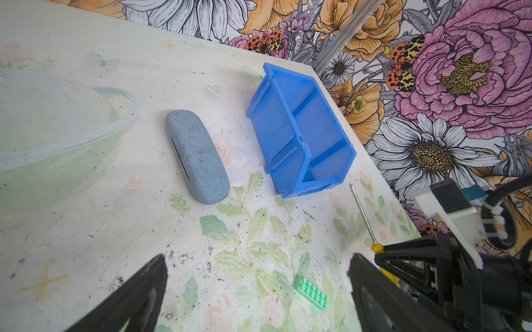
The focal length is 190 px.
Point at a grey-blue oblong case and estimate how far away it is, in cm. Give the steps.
Location: (197, 157)
Opposite edges: (178, 109), (216, 202)
Apparent size = √((216 - 178)² + (202 - 109)²) = 100 px
Physical size ≈ 16.1 cm
Depth = focal length · physical size / apparent size = 190 · 16.1 / 100 = 30.6 cm
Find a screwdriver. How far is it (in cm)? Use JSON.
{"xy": [363, 215], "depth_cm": 47.5}
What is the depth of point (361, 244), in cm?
42.6
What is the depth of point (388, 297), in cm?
7.0
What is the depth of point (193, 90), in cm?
40.0
